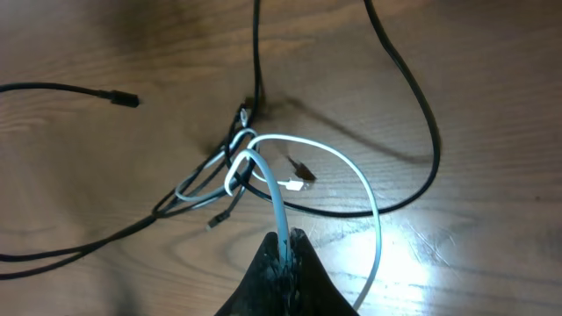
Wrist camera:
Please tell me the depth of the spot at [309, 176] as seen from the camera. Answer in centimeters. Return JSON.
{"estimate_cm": 29.5}
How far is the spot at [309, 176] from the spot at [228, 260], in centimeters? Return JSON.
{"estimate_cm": 16.4}
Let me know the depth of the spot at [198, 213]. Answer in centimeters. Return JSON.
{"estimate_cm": 36.9}
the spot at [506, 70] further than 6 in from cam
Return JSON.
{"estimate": true}
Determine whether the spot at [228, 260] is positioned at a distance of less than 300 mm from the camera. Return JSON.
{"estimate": false}
